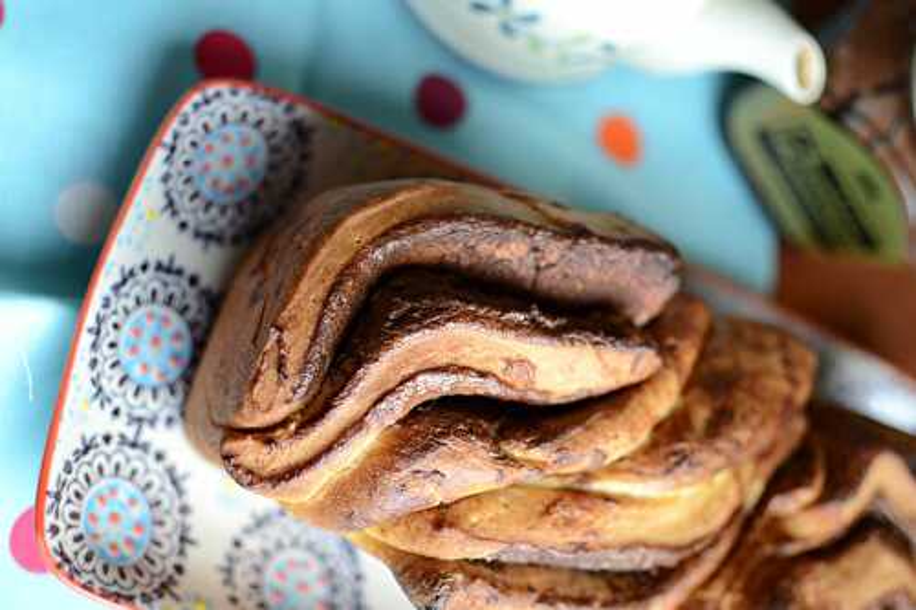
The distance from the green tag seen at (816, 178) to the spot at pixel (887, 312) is 45 mm.
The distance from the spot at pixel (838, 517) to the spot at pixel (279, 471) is 135 mm.
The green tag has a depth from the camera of 402 mm.
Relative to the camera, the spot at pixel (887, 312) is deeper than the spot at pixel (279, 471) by 126 mm.
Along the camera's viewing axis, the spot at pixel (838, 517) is 353 mm out.
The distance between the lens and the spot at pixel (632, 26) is 335 mm.
